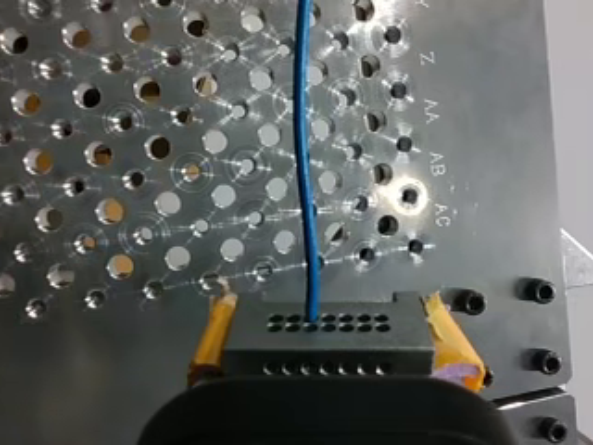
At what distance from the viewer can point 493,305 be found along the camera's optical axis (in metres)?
0.222

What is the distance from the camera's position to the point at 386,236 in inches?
8.42

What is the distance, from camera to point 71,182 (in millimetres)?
199

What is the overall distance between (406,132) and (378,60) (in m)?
0.029

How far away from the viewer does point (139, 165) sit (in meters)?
0.200

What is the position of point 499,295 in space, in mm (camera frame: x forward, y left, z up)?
(222, -82, -30)

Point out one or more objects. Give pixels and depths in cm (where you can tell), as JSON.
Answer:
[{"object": "blue cable", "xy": [302, 167]}, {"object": "black connector", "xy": [341, 349], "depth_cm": 10.3}]

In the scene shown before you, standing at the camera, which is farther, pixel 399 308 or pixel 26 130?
pixel 26 130

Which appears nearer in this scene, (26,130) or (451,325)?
(451,325)

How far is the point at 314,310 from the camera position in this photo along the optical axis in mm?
115

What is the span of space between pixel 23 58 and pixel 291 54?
0.090 meters

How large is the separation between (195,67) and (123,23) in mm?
27

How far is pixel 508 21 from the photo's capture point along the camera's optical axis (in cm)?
21.3

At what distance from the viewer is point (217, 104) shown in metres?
0.202

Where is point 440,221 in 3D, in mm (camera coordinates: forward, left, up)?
(216, -56, 0)

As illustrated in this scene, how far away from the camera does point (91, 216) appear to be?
0.655 ft

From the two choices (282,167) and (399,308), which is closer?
(399,308)

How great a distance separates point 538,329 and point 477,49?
11.5 centimetres
